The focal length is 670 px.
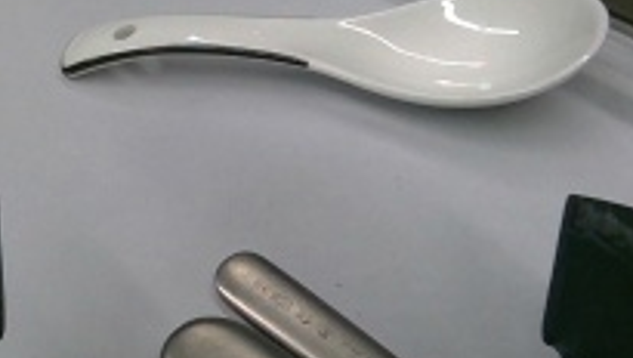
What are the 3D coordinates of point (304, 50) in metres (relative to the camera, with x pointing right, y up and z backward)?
(-0.004, 0.032, -0.168)

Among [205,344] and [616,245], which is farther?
[205,344]

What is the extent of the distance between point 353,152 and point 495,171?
0.106ft

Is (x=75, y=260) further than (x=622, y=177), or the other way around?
(x=622, y=177)

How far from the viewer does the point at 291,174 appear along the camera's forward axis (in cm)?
15.8

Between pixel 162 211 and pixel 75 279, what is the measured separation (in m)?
0.025

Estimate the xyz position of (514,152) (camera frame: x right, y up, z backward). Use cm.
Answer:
(4.5, 0.6, -16.7)

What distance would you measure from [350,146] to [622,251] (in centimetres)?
8.6

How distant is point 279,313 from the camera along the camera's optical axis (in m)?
0.132

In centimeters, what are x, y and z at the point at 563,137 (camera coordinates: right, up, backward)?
(5.8, 1.0, -17.1)

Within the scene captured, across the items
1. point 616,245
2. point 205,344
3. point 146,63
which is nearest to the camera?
point 616,245

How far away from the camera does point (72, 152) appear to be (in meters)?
0.159

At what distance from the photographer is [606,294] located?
89mm

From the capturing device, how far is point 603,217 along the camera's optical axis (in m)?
0.088

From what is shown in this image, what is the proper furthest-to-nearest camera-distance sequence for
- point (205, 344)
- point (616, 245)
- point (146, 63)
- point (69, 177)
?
point (146, 63)
point (69, 177)
point (205, 344)
point (616, 245)

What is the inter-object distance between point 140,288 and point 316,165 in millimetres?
51

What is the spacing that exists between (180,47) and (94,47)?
2.5 cm

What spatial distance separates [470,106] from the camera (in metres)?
0.161

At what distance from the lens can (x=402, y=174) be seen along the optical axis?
16.0 centimetres

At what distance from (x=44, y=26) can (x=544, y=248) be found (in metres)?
0.146

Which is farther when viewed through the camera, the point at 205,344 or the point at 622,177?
the point at 622,177

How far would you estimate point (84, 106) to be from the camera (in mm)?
169

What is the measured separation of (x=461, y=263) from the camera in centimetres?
14.6
